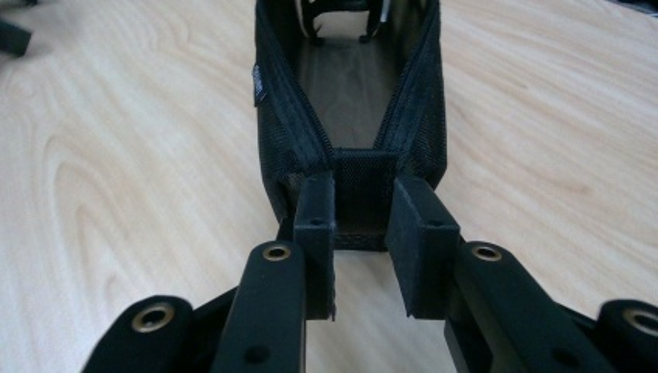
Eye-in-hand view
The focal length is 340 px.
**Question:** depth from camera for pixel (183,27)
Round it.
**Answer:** around 30 centimetres

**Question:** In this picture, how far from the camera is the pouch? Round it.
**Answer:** around 24 centimetres

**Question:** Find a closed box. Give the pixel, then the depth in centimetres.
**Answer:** I can't find the closed box in this picture.

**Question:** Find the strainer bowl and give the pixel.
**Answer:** The camera can't see the strainer bowl from here.

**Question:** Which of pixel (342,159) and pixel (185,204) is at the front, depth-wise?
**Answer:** pixel (342,159)

